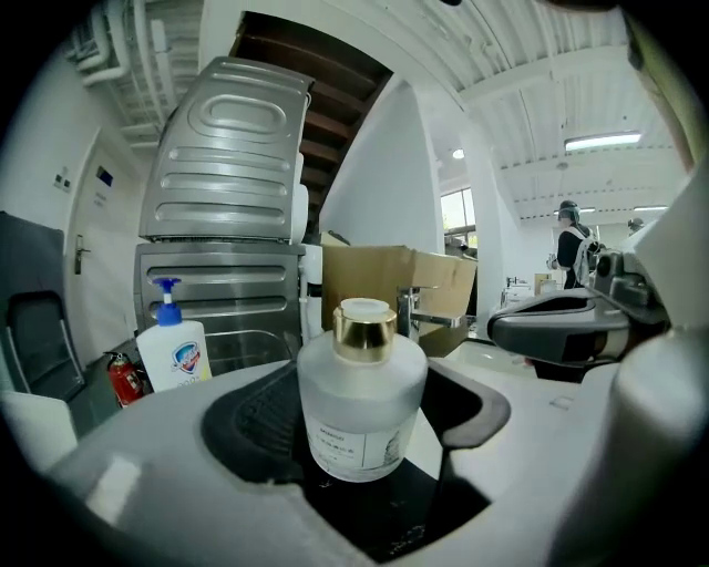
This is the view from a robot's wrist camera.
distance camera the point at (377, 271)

Approx. 50.2 cm.

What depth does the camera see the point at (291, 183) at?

Approx. 48.8 cm.

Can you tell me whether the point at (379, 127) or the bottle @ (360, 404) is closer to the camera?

The bottle @ (360, 404).

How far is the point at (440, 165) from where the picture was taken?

Approx. 505.2 cm.

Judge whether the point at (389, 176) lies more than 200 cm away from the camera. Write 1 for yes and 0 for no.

0

